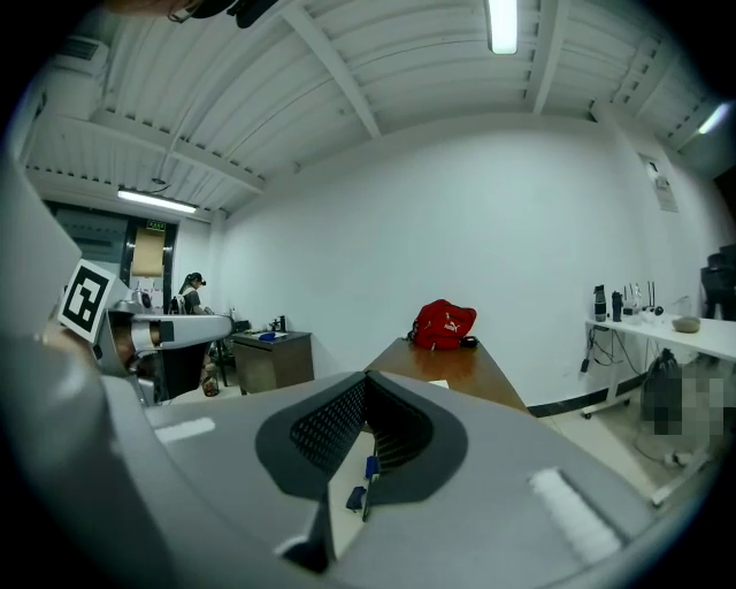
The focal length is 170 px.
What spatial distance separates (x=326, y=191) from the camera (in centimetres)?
165.0

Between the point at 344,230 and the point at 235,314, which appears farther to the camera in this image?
the point at 235,314

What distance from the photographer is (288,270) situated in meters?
1.833

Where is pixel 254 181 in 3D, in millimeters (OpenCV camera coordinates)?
(-1647, -1578, 1987)

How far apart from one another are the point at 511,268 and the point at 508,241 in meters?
0.198

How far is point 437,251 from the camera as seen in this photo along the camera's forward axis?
121.6 cm

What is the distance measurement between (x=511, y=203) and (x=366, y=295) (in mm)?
1347

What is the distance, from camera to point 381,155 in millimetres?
1410

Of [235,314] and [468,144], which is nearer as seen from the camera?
[468,144]

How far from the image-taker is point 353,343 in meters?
1.484

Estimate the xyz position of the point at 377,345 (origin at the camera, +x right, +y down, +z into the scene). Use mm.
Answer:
(67, 448, 1390)

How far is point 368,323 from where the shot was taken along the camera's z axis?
1.429 meters

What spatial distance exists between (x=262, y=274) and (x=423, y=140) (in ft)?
7.616

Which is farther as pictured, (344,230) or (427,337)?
(344,230)

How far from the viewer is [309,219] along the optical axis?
67.85 inches

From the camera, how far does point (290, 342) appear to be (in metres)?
1.460

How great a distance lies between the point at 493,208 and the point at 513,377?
1235mm

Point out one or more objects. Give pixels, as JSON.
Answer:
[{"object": "notebook", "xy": [439, 383]}]
